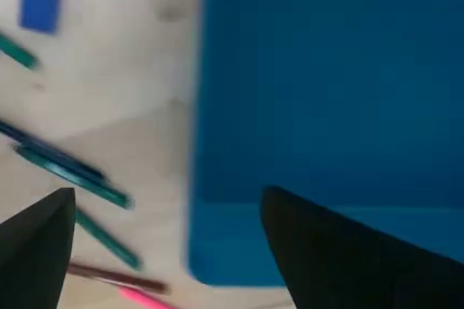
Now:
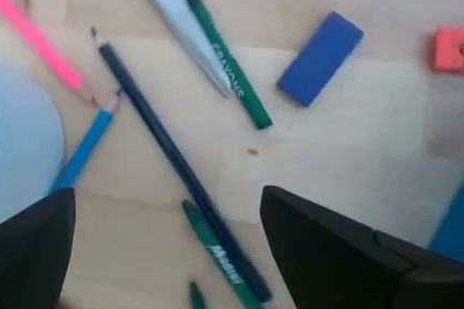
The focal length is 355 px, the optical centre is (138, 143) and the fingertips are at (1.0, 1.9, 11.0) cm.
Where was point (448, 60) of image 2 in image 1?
out of view
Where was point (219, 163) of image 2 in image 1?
[21, 104]
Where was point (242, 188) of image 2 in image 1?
[48, 115]
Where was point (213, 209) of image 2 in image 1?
[37, 138]
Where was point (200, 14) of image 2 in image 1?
out of view
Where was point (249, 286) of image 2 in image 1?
[87, 180]
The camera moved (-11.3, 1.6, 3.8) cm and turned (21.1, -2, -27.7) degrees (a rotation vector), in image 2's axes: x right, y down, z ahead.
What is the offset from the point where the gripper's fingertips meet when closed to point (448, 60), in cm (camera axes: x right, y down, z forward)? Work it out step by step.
Same point in image 1: out of view, so can't triangulate
Depth ≈ 17.3 cm
Right of the camera ≈ 15.3 cm
Down from the camera ≈ -4.1 cm
Offset = (right, down, depth) - fingertips = (15.3, -4.1, 17.3) - (1.0, 1.9, 11.0) = (14.3, -6.0, 6.3) cm
Would closing now pinch that exact spot? no
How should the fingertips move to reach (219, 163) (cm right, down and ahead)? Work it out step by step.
Same point in image 1: (21, 104)
Lens distortion: small
Without the rotation = (21, 104) rotated by (-21.1, 2, 27.7) degrees = (34, 184)
Shift in x = 34 - 219 = -185 px
Pixels from centre = 34 - 138 = -104 px
Depth = (focal length · move right - pixels from centre · move ahead) / shift = (355 · (-11.3) - (-104) · 3.8) / (-185) = (-4011.5 - (-395.2)) / (-185) = -3616.3 / (-185) = 19.5 cm
Right of the camera = (x - centre x) · depth / focal length = (219 - 138) · 19.5 / 355 = 4.4 cm
Down from the camera = (y - centre y) · depth / focal length = (163 - 143) · 19.5 / 355 = 1.1 cm
Offset = (right, down, depth) - fingertips = (4.4, 1.1, 19.5) - (1.0, 1.9, 11.0) = (3.4, -0.8, 8.5) cm
Would closing now pinch that exact spot? no
